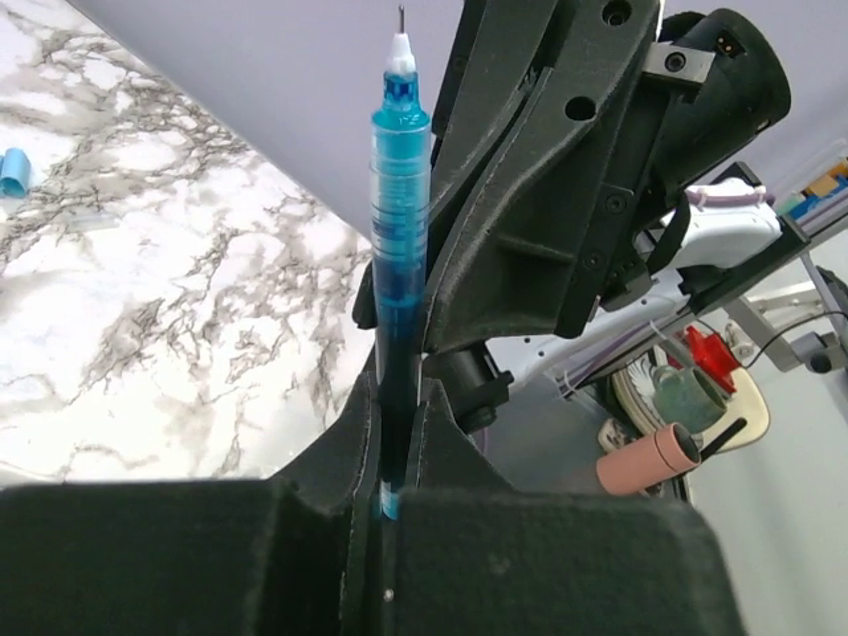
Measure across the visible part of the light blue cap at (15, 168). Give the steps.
Physical span: about 4.2 cm
Edges: (15, 149), (15, 198)
Span in the image = 198 - 149 = 49 px
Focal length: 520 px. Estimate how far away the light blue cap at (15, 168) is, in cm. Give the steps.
Distance = focal length * physical span / span in the image = 520 * 4.2 / 49 = 44.6 cm
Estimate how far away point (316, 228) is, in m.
0.687
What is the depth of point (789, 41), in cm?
57.7
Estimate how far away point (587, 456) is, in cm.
79.6
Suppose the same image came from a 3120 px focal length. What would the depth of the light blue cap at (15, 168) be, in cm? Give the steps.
Distance = focal length * physical span / span in the image = 3120 * 4.2 / 49 = 267.4 cm
